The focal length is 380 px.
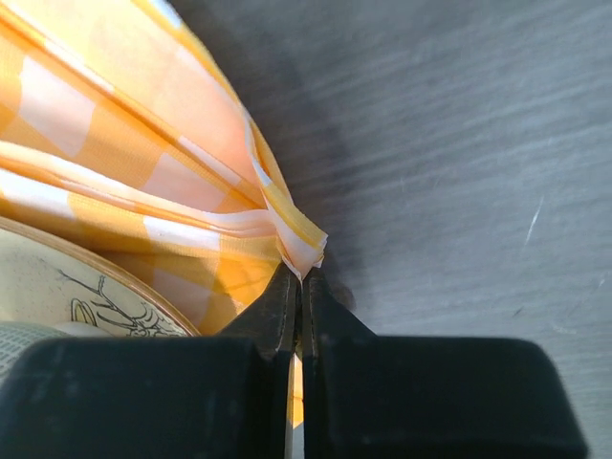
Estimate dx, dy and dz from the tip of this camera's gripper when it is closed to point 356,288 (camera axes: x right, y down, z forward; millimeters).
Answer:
(23, 6, 4)

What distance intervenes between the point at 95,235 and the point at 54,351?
139mm

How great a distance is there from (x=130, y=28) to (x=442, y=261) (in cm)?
13.8

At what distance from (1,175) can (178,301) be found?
0.282 feet

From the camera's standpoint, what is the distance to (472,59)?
10.8cm

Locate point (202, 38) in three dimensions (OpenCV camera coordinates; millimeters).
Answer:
(-35, -63, 122)

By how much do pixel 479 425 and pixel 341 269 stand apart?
121mm

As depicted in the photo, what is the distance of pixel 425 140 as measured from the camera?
0.121 meters

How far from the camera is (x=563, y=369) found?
152 mm

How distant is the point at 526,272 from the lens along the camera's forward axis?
135mm

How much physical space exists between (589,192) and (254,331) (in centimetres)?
11.3

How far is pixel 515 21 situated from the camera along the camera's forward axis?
10.2 cm

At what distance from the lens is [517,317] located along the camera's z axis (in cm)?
14.4

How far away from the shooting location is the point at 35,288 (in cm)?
14.9

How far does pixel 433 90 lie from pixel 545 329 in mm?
103

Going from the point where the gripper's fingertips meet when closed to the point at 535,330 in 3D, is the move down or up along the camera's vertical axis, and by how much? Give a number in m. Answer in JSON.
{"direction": "down", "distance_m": 0.022}

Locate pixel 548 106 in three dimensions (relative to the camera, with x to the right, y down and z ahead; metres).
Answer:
(0.071, -0.036, 0.110)

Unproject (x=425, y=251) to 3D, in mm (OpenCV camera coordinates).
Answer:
(44, 9, 139)

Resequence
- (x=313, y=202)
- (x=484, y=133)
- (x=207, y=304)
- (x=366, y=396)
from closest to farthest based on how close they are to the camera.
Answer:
(x=366, y=396)
(x=484, y=133)
(x=313, y=202)
(x=207, y=304)

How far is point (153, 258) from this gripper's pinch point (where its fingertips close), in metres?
0.064

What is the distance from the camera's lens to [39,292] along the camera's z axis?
0.491ft

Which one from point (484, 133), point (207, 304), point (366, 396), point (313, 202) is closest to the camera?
point (366, 396)

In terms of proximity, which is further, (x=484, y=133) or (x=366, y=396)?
(x=484, y=133)

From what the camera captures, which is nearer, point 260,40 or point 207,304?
point 260,40

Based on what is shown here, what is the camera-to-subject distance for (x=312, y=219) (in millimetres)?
144

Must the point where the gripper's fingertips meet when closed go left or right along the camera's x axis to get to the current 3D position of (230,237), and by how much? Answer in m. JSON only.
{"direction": "left", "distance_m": 0.027}
